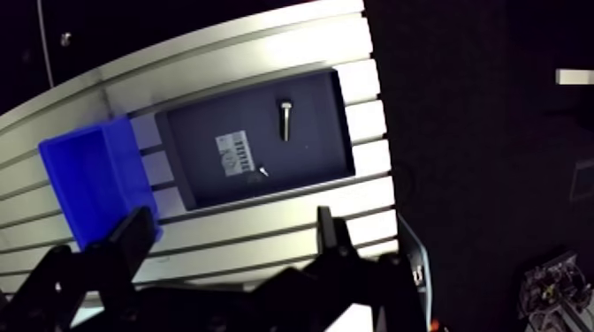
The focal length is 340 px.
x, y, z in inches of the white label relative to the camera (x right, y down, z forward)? (-2.8, -1.5, 15.5)
